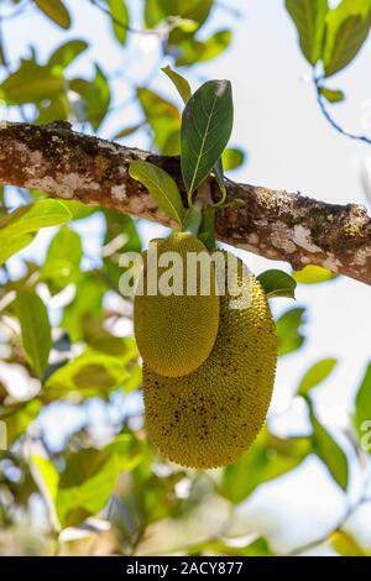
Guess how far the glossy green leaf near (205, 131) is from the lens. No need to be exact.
5 ft
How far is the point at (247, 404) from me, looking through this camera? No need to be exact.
5 ft
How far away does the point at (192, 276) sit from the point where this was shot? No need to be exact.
5 ft
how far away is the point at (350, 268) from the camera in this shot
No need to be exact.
5 ft
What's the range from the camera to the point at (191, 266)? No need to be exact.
5 ft
